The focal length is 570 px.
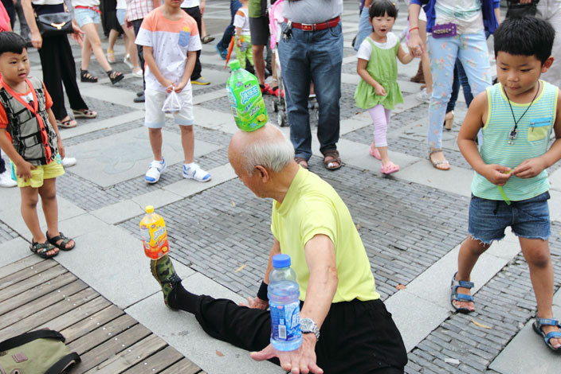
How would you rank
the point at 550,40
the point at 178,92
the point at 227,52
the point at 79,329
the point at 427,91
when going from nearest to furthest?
1. the point at 550,40
2. the point at 79,329
3. the point at 178,92
4. the point at 427,91
5. the point at 227,52

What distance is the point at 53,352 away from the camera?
2.85 meters

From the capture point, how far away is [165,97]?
5104mm

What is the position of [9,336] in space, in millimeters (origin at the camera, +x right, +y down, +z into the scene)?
(-1498, 830, 3125)

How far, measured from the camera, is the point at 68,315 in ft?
10.8

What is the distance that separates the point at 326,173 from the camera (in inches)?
209

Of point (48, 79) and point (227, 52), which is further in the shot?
point (227, 52)

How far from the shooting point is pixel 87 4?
29.5ft

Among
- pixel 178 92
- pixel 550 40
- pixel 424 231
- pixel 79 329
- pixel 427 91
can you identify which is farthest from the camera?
pixel 427 91

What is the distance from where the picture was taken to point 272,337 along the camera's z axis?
6.32 ft

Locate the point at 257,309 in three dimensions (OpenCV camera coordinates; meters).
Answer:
(-0.12, 0.64, 2.98)

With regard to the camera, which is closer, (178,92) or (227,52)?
(178,92)

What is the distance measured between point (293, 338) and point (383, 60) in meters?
3.86

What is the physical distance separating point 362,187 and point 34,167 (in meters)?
2.65

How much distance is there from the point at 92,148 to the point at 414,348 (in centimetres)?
454

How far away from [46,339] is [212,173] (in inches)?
109

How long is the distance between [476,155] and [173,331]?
187 cm

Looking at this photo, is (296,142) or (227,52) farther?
(227,52)

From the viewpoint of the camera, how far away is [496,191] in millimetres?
2899

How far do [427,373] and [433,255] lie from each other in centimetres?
120

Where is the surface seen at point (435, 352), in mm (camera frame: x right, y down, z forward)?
(790, 847, 2931)

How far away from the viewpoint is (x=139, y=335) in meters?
3.11

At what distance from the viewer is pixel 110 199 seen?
4.98 metres
